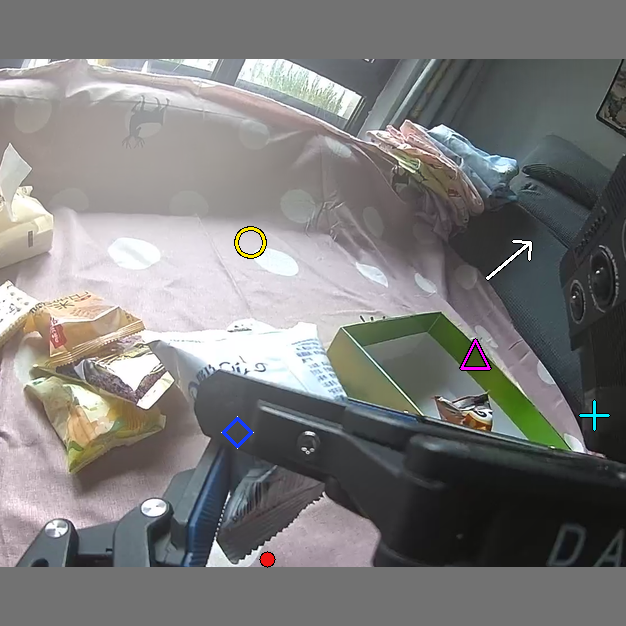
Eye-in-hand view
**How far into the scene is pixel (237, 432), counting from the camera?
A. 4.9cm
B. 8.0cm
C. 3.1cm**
B

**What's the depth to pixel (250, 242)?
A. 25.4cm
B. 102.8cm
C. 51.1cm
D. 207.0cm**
C

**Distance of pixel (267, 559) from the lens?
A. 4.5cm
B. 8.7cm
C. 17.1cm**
C

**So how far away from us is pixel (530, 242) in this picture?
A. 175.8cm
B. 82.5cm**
B

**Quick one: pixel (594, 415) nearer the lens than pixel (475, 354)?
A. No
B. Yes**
B

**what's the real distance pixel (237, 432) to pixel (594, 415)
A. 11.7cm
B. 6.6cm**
A

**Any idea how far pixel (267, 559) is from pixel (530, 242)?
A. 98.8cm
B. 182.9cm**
A

